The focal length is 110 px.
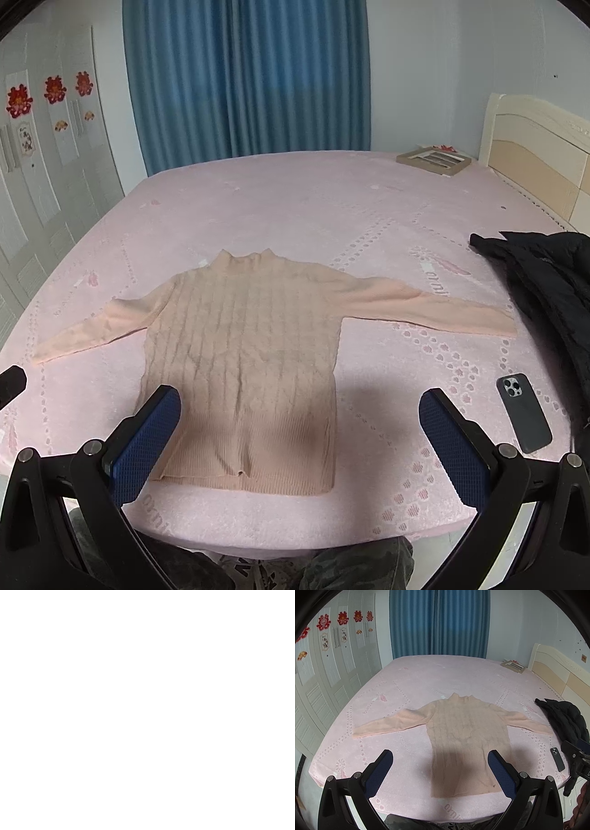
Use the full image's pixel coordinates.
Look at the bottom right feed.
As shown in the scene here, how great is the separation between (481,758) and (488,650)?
88.69 inches

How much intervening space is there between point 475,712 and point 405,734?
0.350 meters

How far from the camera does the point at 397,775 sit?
32.4cm

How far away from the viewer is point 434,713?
551mm

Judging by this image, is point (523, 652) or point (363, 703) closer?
point (363, 703)

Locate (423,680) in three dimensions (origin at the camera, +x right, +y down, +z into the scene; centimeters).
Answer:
(-12.8, -28.2, 81.6)

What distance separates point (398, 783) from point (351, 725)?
0.434m

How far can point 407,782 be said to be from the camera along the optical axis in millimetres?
309

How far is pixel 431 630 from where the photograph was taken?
63.11 inches

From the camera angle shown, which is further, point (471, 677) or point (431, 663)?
point (431, 663)

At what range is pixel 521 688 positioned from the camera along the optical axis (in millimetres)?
810

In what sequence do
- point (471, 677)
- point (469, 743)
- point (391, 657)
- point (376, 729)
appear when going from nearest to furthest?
point (469, 743) → point (376, 729) → point (471, 677) → point (391, 657)

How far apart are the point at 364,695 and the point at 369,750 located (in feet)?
1.698

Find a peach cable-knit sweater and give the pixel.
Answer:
(466, 737)

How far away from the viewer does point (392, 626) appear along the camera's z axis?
149.6 centimetres

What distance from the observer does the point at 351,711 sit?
563 millimetres

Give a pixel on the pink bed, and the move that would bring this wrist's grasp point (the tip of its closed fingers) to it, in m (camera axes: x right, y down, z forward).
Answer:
(424, 678), offset (-0.124, -0.339, 0.708)

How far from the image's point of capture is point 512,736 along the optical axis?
442mm

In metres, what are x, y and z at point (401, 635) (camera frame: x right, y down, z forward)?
(-0.745, -1.563, 1.654)
